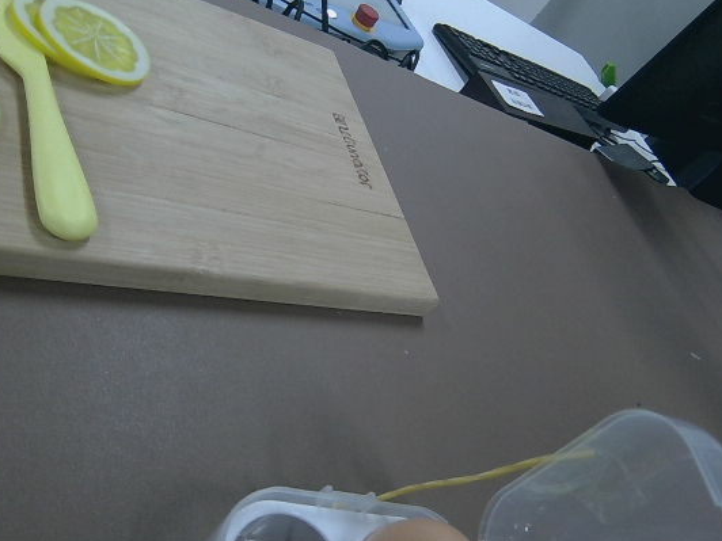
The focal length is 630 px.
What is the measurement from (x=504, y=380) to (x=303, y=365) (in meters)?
0.14

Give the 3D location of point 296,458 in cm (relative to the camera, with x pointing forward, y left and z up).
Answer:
(26.5, 2.7, -8.0)

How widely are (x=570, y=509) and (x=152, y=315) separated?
18.1 centimetres

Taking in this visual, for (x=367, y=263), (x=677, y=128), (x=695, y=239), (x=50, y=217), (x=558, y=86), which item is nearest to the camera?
(x=50, y=217)

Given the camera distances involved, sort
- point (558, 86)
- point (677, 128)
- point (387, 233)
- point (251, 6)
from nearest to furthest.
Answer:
point (387, 233) < point (251, 6) < point (677, 128) < point (558, 86)

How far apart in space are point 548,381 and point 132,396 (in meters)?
0.27

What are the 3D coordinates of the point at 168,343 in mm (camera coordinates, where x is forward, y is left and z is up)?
(266, 81, -31)

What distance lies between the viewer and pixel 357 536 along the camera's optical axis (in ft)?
0.73

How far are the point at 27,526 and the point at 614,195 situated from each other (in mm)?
667

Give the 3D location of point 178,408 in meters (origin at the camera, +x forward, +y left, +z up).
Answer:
(0.249, 0.073, -0.055)

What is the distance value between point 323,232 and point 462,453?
0.451ft

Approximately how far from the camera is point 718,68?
79.8 centimetres

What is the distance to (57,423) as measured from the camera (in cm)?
21.9

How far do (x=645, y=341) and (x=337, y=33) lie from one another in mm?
482

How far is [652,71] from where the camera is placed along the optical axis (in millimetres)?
753

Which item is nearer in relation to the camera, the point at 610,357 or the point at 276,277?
the point at 276,277

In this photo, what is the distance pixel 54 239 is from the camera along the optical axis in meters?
0.24

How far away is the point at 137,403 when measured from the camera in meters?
0.24

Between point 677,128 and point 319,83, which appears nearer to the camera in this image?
point 319,83

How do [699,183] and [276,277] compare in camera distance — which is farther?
[699,183]

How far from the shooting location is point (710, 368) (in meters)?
0.56

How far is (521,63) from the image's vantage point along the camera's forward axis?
114.1 centimetres

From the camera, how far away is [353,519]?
225 millimetres
